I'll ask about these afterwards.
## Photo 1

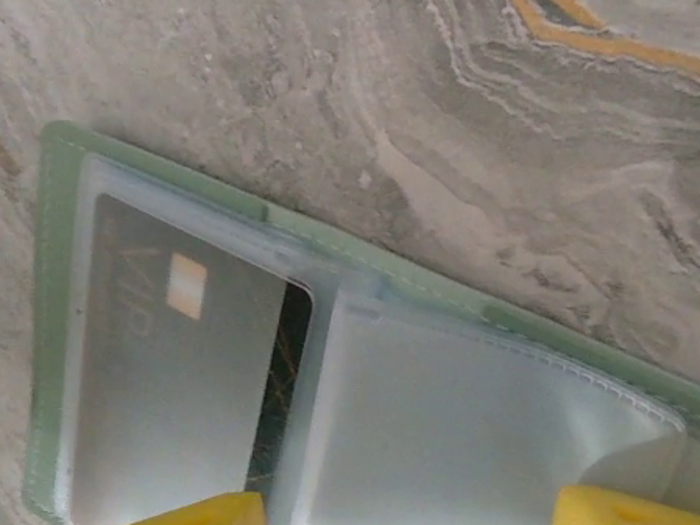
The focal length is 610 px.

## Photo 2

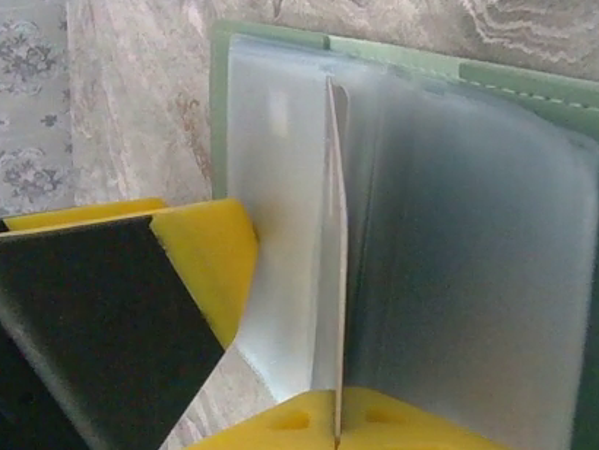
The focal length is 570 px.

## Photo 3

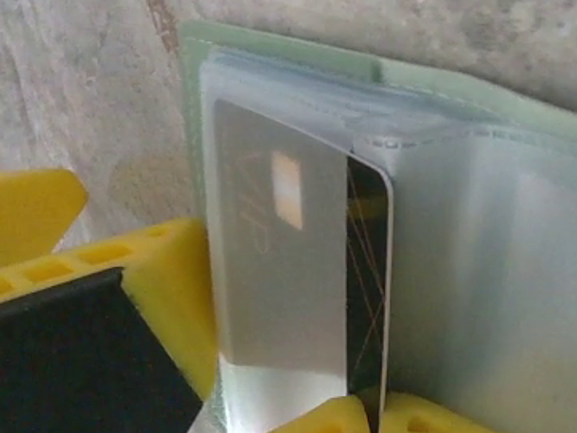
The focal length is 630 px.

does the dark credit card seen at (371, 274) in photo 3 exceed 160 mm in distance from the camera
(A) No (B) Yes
(A) No
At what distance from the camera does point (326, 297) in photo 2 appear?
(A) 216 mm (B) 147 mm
(B) 147 mm
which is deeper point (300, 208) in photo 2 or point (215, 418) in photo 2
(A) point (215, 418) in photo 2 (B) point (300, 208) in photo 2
(A) point (215, 418) in photo 2
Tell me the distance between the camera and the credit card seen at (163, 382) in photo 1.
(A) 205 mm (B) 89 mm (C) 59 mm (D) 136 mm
(D) 136 mm
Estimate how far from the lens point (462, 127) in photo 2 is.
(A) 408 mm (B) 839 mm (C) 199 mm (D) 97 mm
(D) 97 mm
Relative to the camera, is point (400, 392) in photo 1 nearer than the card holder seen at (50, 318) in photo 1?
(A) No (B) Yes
(B) Yes
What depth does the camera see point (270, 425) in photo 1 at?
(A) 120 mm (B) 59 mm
(A) 120 mm
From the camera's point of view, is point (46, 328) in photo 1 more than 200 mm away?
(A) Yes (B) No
(B) No
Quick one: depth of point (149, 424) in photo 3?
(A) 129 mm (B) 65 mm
(A) 129 mm
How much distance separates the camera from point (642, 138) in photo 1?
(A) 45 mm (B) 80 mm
(B) 80 mm
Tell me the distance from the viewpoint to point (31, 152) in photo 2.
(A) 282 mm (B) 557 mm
(B) 557 mm
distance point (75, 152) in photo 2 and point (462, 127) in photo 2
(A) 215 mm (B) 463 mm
(B) 463 mm
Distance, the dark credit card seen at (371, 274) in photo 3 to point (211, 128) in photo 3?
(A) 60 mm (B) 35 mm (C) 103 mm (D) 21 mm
(A) 60 mm
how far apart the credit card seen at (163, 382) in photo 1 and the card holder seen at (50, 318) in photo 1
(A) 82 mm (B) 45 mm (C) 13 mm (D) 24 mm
(B) 45 mm
